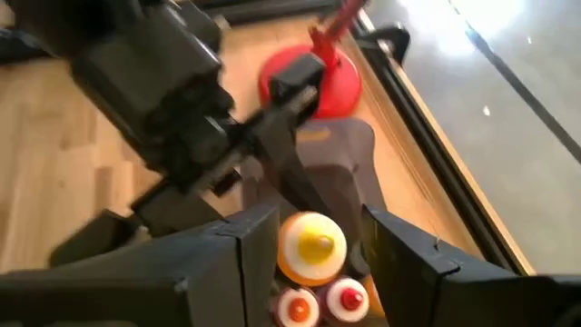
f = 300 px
range to pixel (432, 306): 6.1 cm
how much farther pixel (211, 153) is than pixel (260, 238): 8.5 cm
how much farther pixel (183, 219) is than pixel (412, 242): 7.8 cm
nearer the camera, pixel (465, 96) or pixel (80, 31): Pixel (80, 31)
